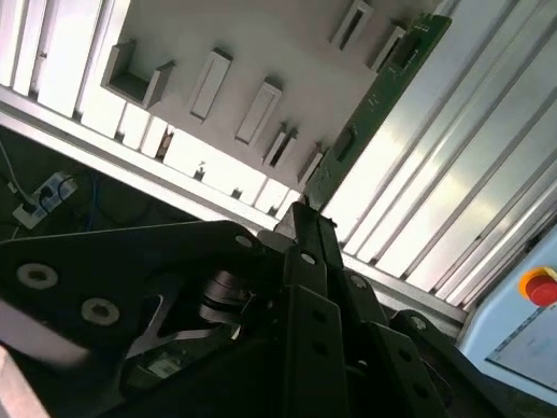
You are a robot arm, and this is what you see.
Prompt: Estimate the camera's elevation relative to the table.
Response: It's 385 millimeters up.

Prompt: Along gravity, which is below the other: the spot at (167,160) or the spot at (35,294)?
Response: The spot at (167,160) is lower.

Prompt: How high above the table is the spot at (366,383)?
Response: Its height is 318 millimeters.

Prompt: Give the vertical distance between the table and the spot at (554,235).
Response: Its height is 32 millimeters.

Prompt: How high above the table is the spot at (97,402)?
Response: It's 338 millimeters up.

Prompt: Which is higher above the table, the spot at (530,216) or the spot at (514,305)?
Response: It's the spot at (514,305).

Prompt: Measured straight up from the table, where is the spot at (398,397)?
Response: It's 328 millimeters up.

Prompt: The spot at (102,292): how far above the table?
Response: Its height is 323 millimeters.

